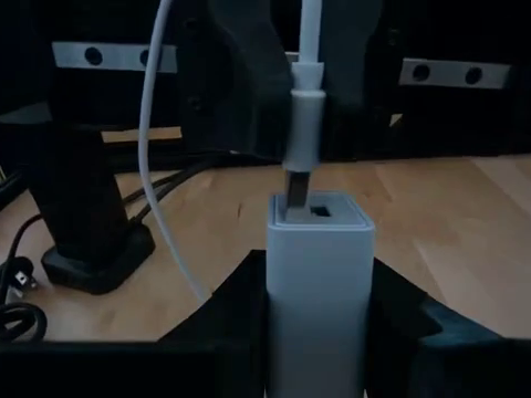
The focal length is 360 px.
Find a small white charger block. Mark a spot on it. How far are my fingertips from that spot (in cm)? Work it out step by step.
Where the fingertips would meet: pixel (303, 265), depth ~ 11.0 cm
Small white charger block: pixel (320, 239), depth ~ 7.5 cm
Ahead = object depth - fingertip depth = 7.5 - 11.0 = -3.5 cm
Right of the fingertips ~ 0.0 cm
Down from the fingertips ~ -1.1 cm
Straight-line distance = sqrt(ahead**2 + right**2 + down**2) = sqrt((-3.5)**2 + 0.0**2 + (-1.1)**2) = 3.7 cm
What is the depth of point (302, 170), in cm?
7.7
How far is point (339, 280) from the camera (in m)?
0.08
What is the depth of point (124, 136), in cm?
56.9
